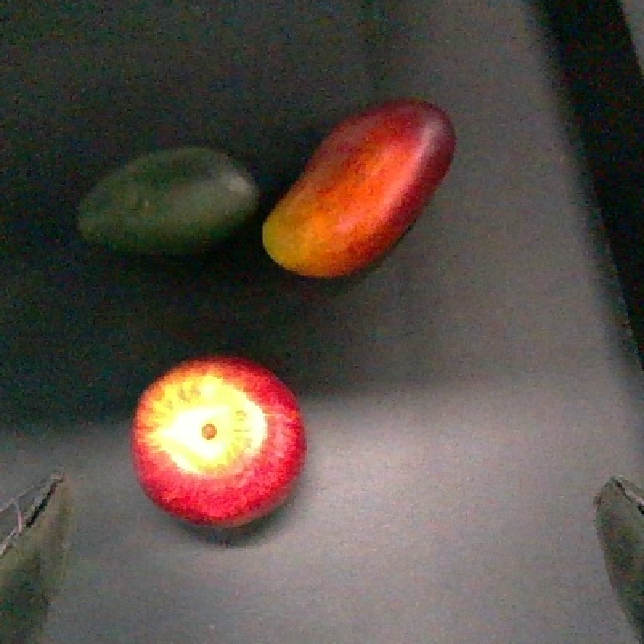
Which direction, right or left as seen in the image, should the mango be nudged to get it farther from the avocado? Return JSON. Answer: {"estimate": "right"}
If this photo were mirrored by mistake, on which side of the apple would the mango appear, right or left? Return JSON. Answer: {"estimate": "left"}
Which of the apple or the mango survives longer if the picture is cropped downward from its top? Return JSON. Answer: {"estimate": "the apple"}
Of the two sideways gaps around the apple, is the gap to the left border the smaller one? Return JSON. Answer: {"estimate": "yes"}
In an unaltered print of this photo, which half, left or right, should you tell a friend to check for the avocado? Return JSON. Answer: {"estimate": "left"}
